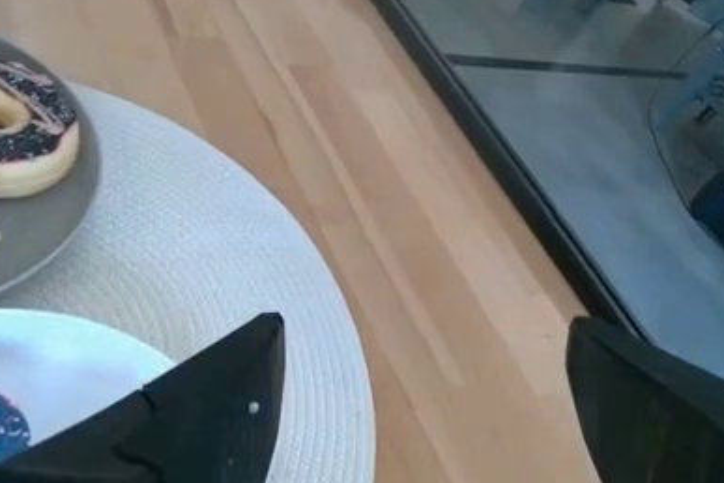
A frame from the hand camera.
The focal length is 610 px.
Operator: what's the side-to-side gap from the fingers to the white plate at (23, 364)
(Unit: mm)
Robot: 157mm left.
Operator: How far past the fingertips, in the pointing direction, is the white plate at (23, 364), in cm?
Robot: 12.3cm.
